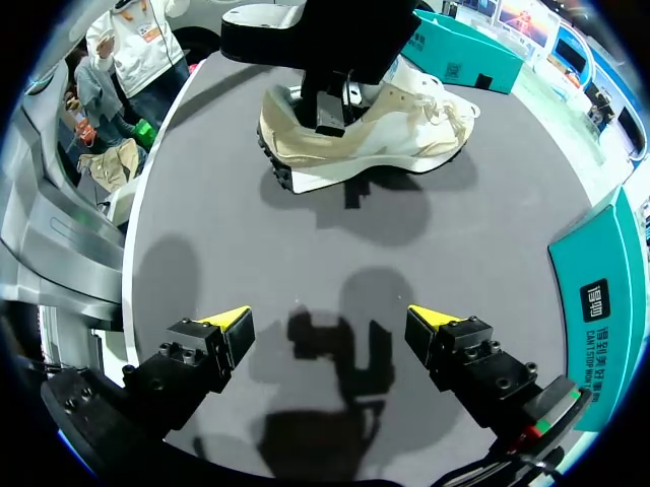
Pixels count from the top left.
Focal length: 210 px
point [166, 252] depth: 22.8 cm
greater camera distance (point [328, 409], point [481, 222]): Point [481, 222]
point [466, 154] distance to camera: 26.0 cm
viewer distance to point [440, 337]: 6.8 cm
greater camera distance (point [288, 72], point [242, 400]): Point [288, 72]
